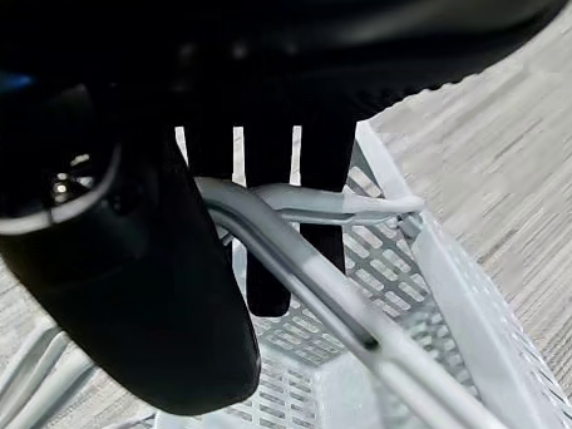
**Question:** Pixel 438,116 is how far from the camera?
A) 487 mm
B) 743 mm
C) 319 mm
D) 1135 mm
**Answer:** D) 1135 mm

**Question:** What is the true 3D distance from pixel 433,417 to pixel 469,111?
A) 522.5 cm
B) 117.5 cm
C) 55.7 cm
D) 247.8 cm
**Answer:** B) 117.5 cm

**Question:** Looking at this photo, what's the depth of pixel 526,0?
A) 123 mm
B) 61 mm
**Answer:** B) 61 mm

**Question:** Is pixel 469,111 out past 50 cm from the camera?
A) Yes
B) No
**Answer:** A) Yes

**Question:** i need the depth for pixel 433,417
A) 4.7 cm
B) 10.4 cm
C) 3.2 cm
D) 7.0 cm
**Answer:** B) 10.4 cm

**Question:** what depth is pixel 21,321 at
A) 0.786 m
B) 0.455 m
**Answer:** A) 0.786 m

